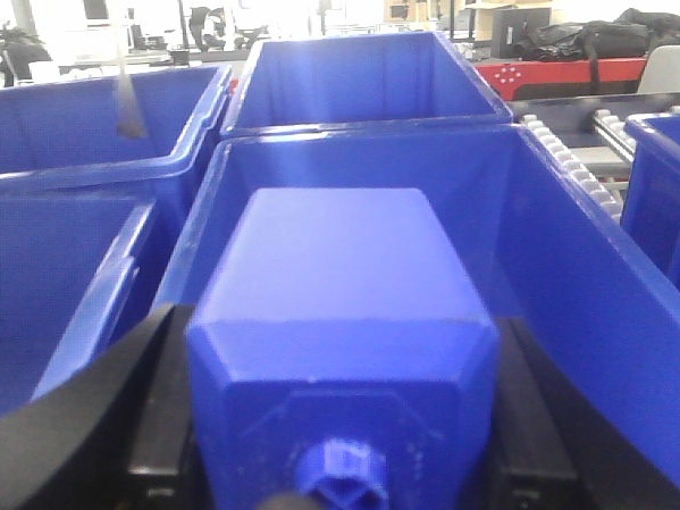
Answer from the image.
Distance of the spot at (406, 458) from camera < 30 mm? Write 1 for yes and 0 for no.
0
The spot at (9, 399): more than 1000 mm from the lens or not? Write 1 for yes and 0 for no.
0
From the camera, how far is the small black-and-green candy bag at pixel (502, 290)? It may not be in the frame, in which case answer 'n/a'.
n/a
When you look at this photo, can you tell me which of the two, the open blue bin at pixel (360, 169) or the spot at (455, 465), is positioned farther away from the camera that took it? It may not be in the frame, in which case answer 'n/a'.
the open blue bin at pixel (360, 169)
